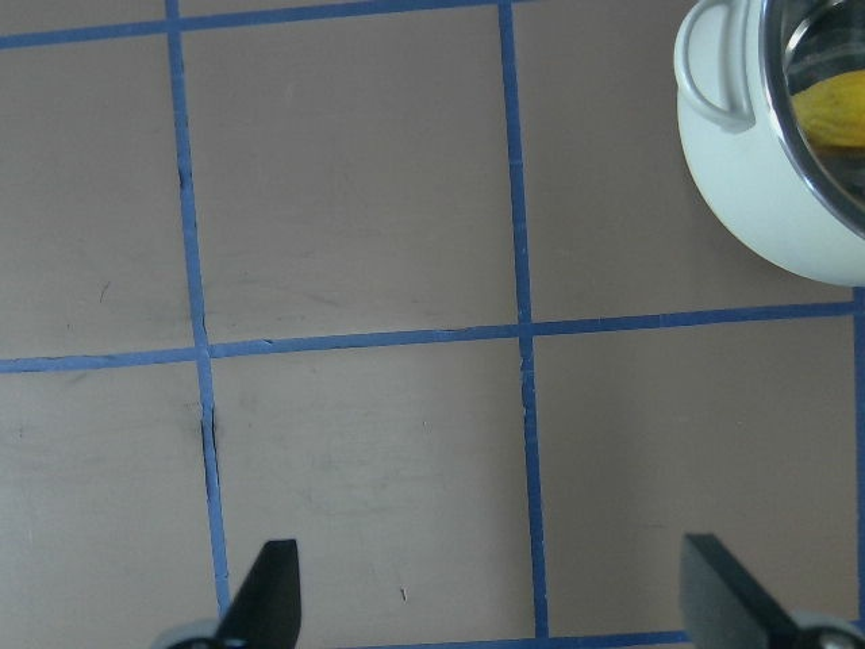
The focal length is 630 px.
side offset from the gripper to the pot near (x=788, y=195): Right: 17.4 cm
Up/down (gripper camera) from the gripper axis to the pot: Up
